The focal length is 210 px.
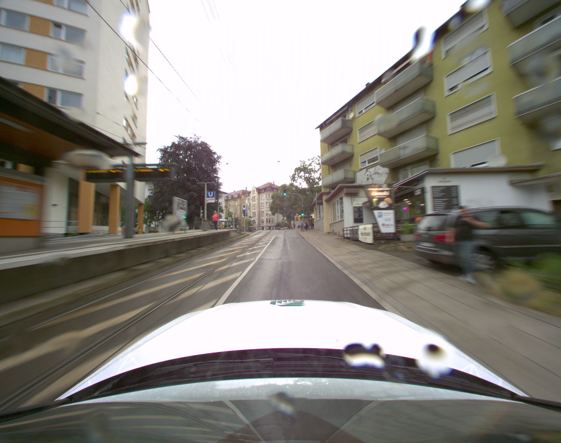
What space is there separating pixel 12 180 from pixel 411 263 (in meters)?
10.7

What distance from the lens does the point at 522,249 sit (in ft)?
16.8

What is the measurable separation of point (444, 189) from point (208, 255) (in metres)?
12.5

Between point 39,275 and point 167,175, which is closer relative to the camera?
point 39,275

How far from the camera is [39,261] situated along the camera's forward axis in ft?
14.5

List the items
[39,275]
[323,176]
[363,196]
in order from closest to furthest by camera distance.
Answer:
[39,275], [363,196], [323,176]

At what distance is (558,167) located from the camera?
33.8 feet

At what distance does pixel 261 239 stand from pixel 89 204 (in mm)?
13264

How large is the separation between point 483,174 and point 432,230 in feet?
29.5

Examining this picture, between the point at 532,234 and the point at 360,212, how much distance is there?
1301 centimetres

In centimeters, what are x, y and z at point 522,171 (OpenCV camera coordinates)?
(1269, -256, 1119)

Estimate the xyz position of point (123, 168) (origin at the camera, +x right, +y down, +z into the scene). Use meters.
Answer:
(-7.11, -2.25, 9.30)

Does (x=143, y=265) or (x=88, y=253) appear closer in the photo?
(x=88, y=253)

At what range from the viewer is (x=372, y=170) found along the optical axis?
20.3 metres

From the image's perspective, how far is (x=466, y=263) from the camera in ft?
16.0

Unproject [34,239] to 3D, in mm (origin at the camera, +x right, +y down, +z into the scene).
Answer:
(-6522, 506, 5478)

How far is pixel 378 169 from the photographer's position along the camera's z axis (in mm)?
19629

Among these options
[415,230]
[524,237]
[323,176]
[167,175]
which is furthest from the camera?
[323,176]

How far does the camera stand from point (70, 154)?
594cm

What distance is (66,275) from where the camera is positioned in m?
5.00

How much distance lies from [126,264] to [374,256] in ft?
27.8

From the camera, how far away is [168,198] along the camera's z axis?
3613cm
